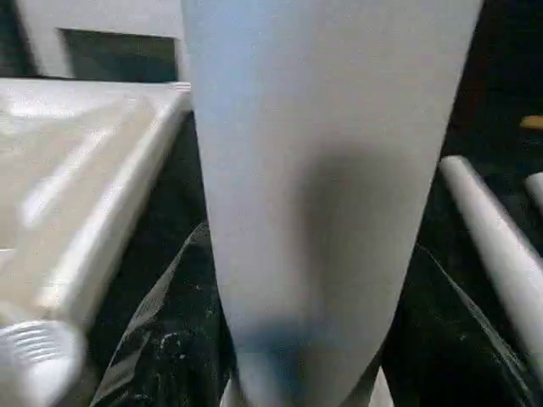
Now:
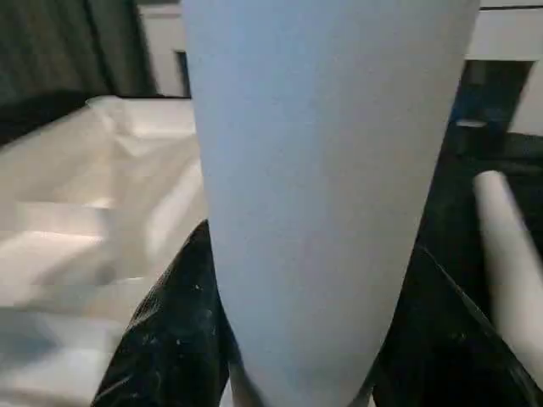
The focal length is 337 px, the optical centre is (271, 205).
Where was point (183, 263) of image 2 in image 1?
on the gripper
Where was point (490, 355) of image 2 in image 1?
on the gripper
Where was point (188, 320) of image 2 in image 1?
on the gripper
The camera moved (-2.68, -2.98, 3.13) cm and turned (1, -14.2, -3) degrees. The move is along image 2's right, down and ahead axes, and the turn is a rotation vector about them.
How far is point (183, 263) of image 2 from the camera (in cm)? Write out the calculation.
In image 1: it moves with the camera, so can't triangulate
Depth ≈ 7.1 cm
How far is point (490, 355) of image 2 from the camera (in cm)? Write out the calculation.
In image 1: it moves with the camera, so can't triangulate
Depth ≈ 5.4 cm
